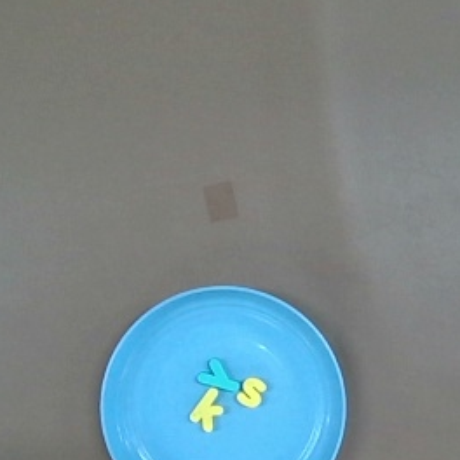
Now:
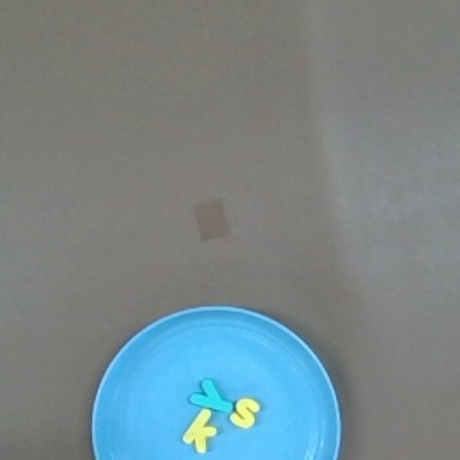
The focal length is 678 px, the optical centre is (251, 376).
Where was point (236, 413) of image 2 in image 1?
[242, 393]
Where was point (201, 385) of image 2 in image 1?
[208, 365]
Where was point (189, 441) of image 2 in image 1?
[195, 420]
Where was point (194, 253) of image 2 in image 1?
[203, 234]
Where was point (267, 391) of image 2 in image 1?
[274, 371]
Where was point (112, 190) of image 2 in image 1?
[123, 171]
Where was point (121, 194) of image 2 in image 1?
[132, 175]
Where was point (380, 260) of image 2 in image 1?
[387, 243]
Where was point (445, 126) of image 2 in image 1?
[452, 112]
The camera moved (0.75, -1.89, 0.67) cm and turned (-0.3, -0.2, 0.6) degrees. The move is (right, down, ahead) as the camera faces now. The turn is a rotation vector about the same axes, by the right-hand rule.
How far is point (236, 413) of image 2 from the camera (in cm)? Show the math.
In image 1: (242, 393)
Lens distortion: small
Without the rotation = (242, 393) rotated by (0.3, 0.2, -0.6) degrees = (245, 390)
Shift in y = 390 - 413 = -23 px
Pixels from centre = 390 - 376 = 14 px
Depth = (focal length · move down - pixels from centre · move ahead) / shift = (678 · (-1.89) - 14 · 0.67) / (-23) = (-1281.42 - 9.38) / (-23) = -1290.8 / (-23) = 56.1 cm
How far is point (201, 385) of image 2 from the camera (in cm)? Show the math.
In image 1: (208, 365)
Lens distortion: small
Without the rotation = (208, 365) rotated by (0.3, 0.2, -0.6) degrees = (210, 362)
Shift in y = 362 - 385 = -23 px
Pixels from centre = 362 - 376 = -14 px
Depth = (focal length · move down - pixels from centre · move ahead) / shift = (678 · (-1.89) - (-14) · 0.67) / (-23) = (-1281.42 - (-9.38)) / (-23) = -1272.04 / (-23) = 55.3 cm
